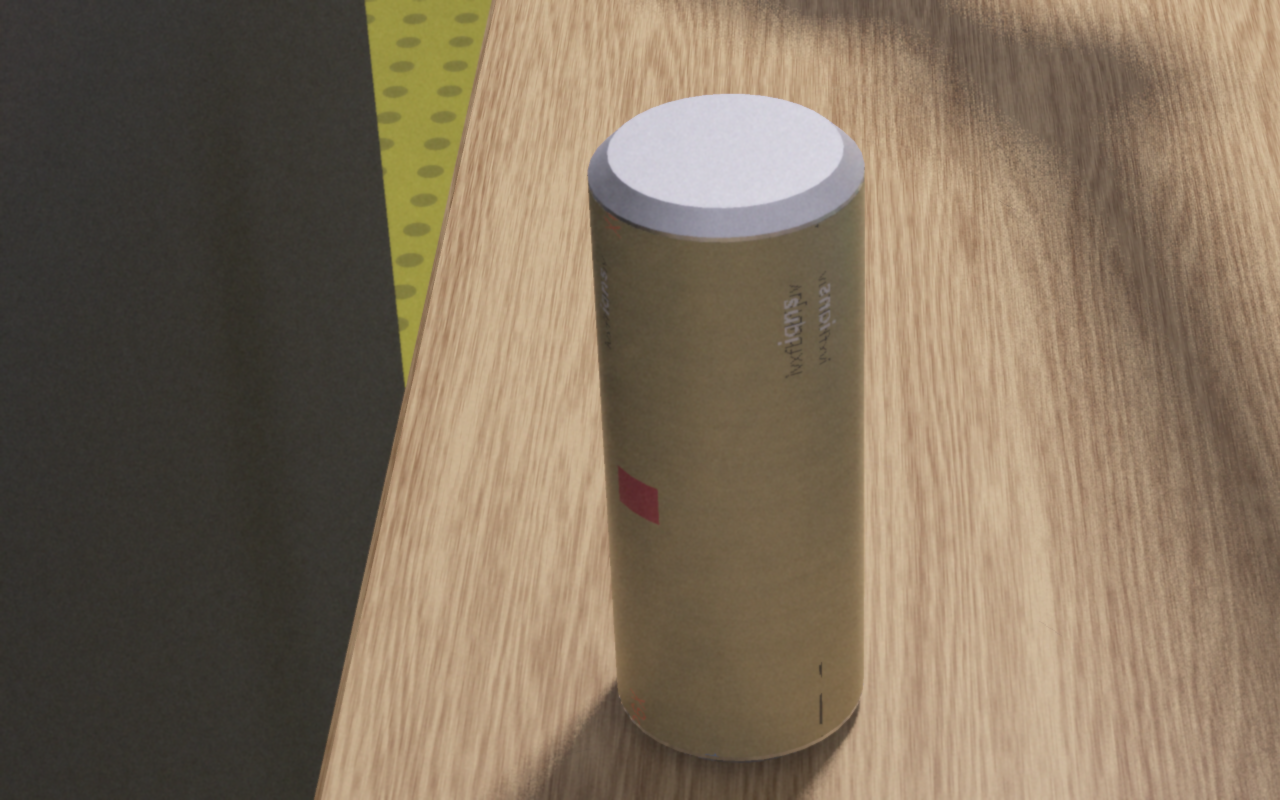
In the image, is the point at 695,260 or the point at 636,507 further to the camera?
the point at 636,507

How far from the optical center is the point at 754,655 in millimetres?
583

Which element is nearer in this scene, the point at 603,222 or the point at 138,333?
the point at 603,222

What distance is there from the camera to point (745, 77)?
863 millimetres

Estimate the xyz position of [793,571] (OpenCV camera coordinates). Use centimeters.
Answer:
(3.1, 3.4, 57.4)

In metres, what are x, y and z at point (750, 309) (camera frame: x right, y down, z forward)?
(0.021, -0.017, 0.538)

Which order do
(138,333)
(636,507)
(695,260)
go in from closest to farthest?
(695,260)
(636,507)
(138,333)

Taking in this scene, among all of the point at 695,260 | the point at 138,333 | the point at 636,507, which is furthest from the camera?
the point at 138,333

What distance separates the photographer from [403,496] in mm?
690

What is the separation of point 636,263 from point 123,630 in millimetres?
439

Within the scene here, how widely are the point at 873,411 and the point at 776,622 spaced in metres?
0.142

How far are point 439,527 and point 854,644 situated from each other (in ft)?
0.402

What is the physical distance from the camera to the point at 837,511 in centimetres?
57.4

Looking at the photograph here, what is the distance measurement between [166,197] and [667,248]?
1.621 ft

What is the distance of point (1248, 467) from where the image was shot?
68.5 centimetres

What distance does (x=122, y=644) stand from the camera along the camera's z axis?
932mm

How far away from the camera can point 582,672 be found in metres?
0.631

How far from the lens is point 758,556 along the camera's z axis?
0.569m

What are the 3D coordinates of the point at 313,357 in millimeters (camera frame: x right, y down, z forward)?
(-144, -19, 1273)

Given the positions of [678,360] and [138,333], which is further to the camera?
[138,333]

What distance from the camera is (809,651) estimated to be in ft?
1.927

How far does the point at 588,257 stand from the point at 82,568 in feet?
0.685
